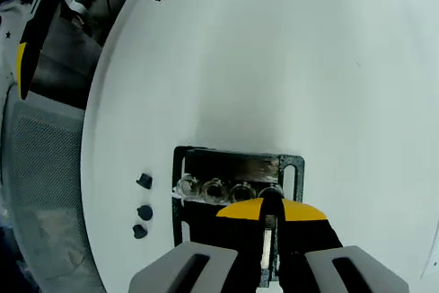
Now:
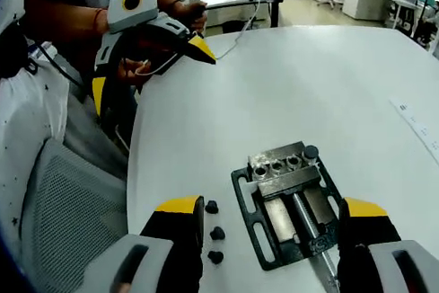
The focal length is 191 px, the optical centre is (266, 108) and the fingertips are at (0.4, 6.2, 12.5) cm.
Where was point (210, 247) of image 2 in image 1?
[137, 221]
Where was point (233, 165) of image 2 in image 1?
[183, 138]
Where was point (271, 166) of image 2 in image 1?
[206, 189]
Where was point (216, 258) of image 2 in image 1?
[140, 233]
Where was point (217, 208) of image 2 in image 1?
[151, 184]
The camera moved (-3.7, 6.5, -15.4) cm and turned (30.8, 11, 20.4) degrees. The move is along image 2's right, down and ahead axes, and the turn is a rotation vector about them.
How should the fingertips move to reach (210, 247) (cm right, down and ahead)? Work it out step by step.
In image 1: (137, 221)
Lens distortion: too large to triangulate
Estimated depth ≈ 18.9 cm
Right of the camera ≈ -7.2 cm
Down from the camera ≈ 17.7 cm
From the fingertips = (right, down, depth) − fingertips = (-7.2, 17.7, 18.9) − (0.4, 6.2, 12.5) = (-7.6, 11.5, 6.4) cm
Between the fingers? no
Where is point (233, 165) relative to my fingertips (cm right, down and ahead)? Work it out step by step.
In image 1: (183, 138)
Lens distortion: small
With the camera's turn undone = (183, 138) rotated by (-30.8, -11, -20.4) degrees = (141, 336)
Shift in y = 336 − 165 = 171 px
Pixels from centre = 336 − 108 = 228 px
Depth = (focal length × move down − pixels from centre × move ahead) ÷ shift = (191 × 6.5 − 228 × (-15.4)) ÷ 171 = (1241.5 − (-3511.2)) ÷ 171 = 4752.7 ÷ 171 = 27.8 cm
Right of the camera ≈ -5.0 cm
Down from the camera ≈ 8.6 cm
From the fingertips = (right, down, depth) − fingertips = (-5.0, 8.6, 27.8) − (0.4, 6.2, 12.5) = (-5.4, 2.4, 15.3) cm
Between the fingers? no
